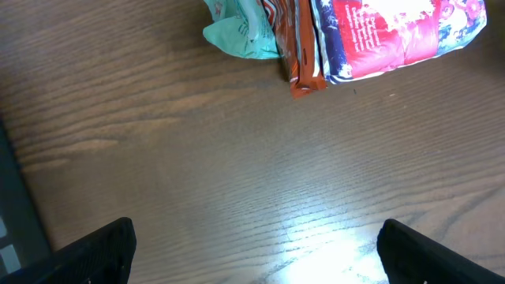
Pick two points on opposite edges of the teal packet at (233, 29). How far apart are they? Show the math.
True span ~ 6.4 cm
Edges: (203, 29), (271, 29)
Span in pixels = 271 - 203 = 68 px
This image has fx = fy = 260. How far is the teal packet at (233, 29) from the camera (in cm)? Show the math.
Depth = focal length * true span / span in pixels = 260 * 6.4 / 68 = 24.5 cm
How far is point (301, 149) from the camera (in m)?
0.268
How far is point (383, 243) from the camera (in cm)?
9.2
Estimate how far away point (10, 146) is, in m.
0.284
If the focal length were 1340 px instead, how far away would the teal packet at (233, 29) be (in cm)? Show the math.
Depth = focal length * true span / span in pixels = 1340 * 6.4 / 68 = 126.1 cm
